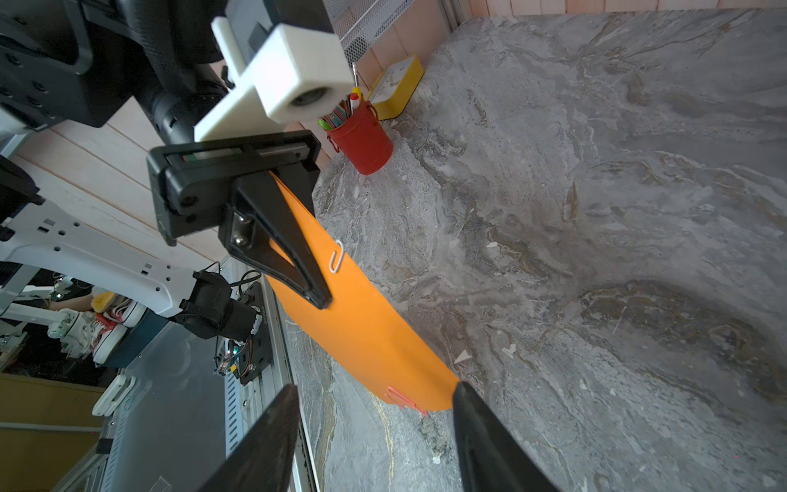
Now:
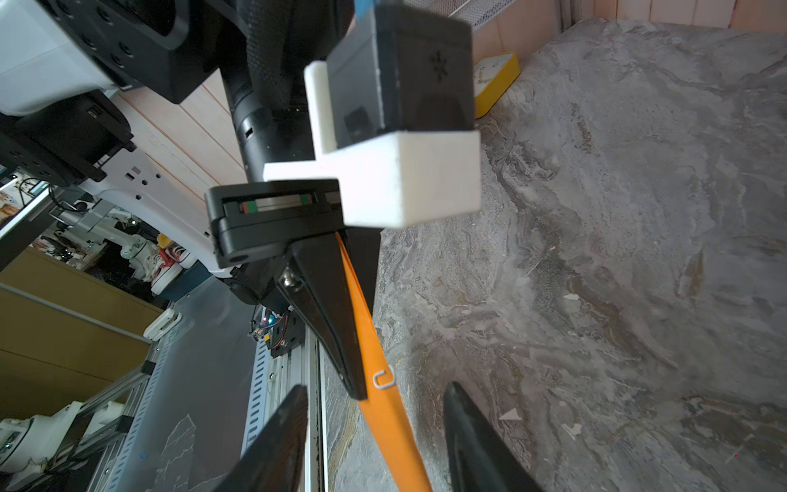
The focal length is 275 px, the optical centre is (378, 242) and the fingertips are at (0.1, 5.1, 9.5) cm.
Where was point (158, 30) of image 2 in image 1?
[66, 62]
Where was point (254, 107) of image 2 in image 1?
[170, 104]
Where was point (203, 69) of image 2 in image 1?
[117, 96]
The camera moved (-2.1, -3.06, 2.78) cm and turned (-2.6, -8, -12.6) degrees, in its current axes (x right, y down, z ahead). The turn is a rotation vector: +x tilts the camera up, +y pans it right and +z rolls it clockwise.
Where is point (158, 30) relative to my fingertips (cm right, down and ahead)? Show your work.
Same point in image 1: (66, 62)
Lens distortion: small, but non-square pixels can throw off triangulation
Depth by eye ~ 12.9 cm
Right of the camera ~ -10.3 cm
Down from the camera ~ -9.3 cm
From the fingertips = (right, down, depth) - fingertips = (-10.3, -9.3, 12.9) - (0.1, 5.1, 9.5) = (-10.4, -14.4, 3.4) cm
Between the fingers? no
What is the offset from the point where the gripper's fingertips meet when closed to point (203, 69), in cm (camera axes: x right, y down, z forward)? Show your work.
Same point in image 1: (117, 96)
Lens distortion: small, but non-square pixels can throw off triangulation
Depth by eye ~ 14.8 cm
Right of the camera ~ -9.4 cm
Down from the camera ~ -8.7 cm
From the fingertips = (right, down, depth) - fingertips = (-9.4, -8.7, 14.8) - (0.1, 5.1, 9.5) = (-9.5, -13.8, 5.3) cm
Between the fingers? no
